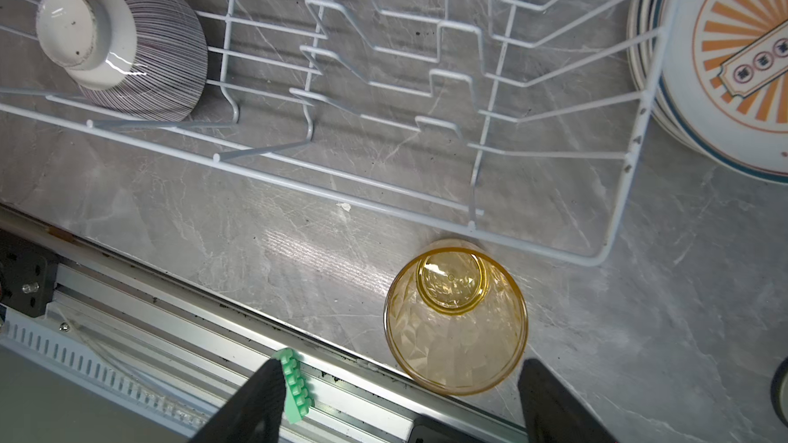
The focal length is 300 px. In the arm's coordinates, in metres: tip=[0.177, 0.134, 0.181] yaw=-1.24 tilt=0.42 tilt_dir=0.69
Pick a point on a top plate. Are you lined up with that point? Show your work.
Top plate: pixel (751, 59)
Spot straight below the gripper: (434, 251)
Gap right in the image ≈ 0.208 m
Gap up in the image ≈ 0.133 m
Image right, in the arm's axes = (cos(yaw), sin(yaw)) = (cos(-1.24), sin(-1.24)) = (0.325, -0.946)
Image up, in the arm's axes = (-sin(yaw), cos(yaw)) = (0.946, 0.325)
Move = gap right * image right + gap up * image up = 0.208 * (0.325, -0.946) + 0.133 * (0.946, 0.325) = (0.193, -0.154) m
Target = tip + move = (0.177, 0.134) + (0.193, -0.154) = (0.370, -0.020) m
Length of the move = sqrt(0.193^2 + (-0.154)^2) = 0.247 m
Lined up (within 0.02 m)? 0.247 >= 0.02, so no
